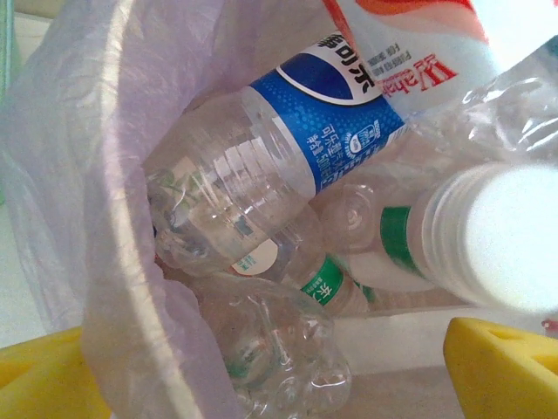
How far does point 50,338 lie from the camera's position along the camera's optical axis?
0.08 metres

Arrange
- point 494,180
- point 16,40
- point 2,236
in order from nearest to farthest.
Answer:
point 494,180 → point 2,236 → point 16,40

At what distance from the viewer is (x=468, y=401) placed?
84mm

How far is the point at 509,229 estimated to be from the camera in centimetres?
8.7

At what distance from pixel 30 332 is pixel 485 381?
1.063ft

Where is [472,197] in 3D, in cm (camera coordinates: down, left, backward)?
(-0.3, -5.0, -8.8)

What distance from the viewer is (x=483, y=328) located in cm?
8.1

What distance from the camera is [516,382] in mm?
67

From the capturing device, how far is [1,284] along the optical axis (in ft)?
0.92

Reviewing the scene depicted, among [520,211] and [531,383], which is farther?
[520,211]

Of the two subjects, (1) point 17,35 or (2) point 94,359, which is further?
(1) point 17,35

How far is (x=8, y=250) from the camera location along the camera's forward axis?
0.29 metres

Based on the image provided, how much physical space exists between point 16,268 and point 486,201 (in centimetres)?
34.6

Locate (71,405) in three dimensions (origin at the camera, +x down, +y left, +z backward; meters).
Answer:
(0.042, 0.044, -0.072)

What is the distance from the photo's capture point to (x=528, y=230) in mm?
86

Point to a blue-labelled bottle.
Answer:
(296,131)

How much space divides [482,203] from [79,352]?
4.02 inches

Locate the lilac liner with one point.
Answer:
[96,175]

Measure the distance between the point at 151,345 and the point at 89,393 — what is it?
0.03 metres
